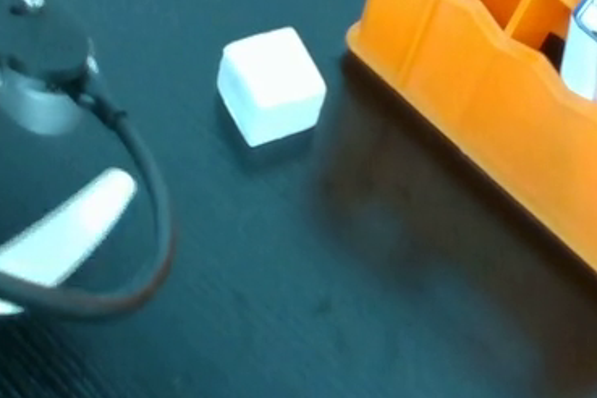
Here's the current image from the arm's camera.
I'm curious how wide the white cube is.
The physical width of the white cube comes out to 4.4 cm.

